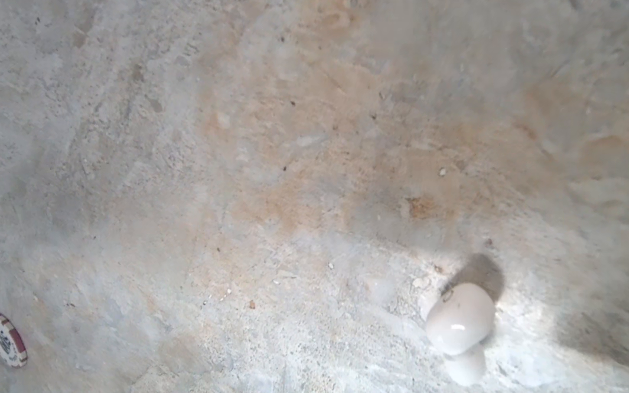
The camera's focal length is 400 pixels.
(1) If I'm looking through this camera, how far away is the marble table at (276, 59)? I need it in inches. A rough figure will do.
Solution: 5in, roughly.
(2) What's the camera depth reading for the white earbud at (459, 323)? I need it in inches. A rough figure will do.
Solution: Depth: 4in.
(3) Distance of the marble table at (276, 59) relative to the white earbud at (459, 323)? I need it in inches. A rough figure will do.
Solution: About 4in, straight-line.
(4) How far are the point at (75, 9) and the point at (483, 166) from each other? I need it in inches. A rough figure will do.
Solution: 7in or so.
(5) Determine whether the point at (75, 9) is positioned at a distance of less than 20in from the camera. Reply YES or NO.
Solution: YES
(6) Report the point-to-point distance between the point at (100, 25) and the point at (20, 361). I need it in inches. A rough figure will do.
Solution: About 10in, straight-line.
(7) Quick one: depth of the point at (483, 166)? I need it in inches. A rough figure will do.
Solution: About 4in.
